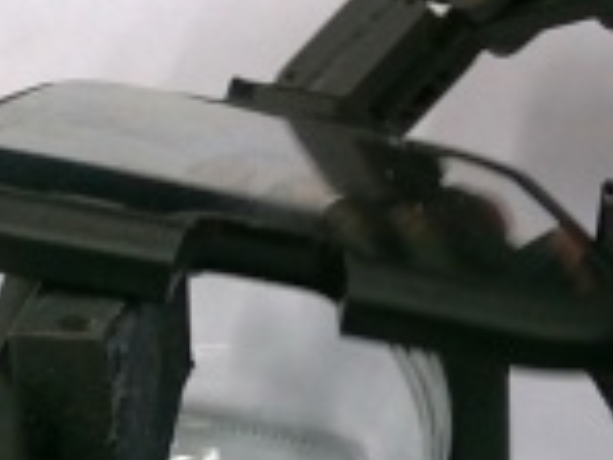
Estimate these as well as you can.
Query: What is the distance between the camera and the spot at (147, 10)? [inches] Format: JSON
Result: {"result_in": 10.8}
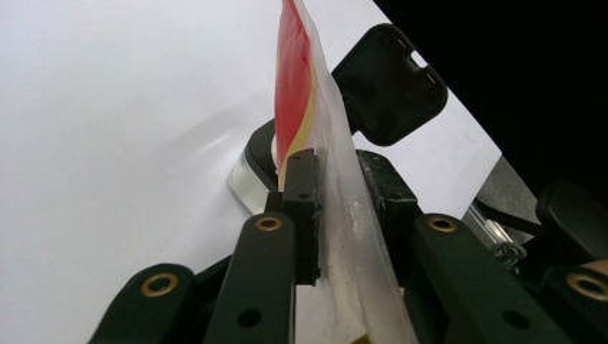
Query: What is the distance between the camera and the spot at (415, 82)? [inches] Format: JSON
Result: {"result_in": 8.0}
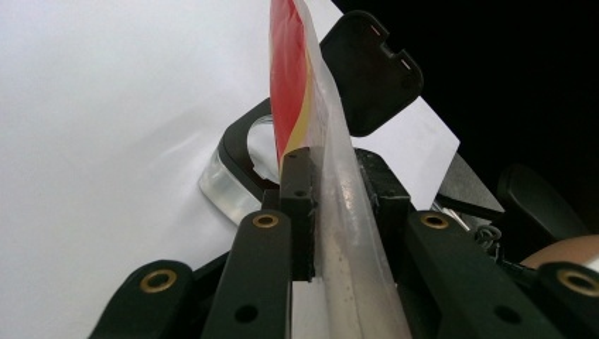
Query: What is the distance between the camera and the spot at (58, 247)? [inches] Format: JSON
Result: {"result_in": 7.9}
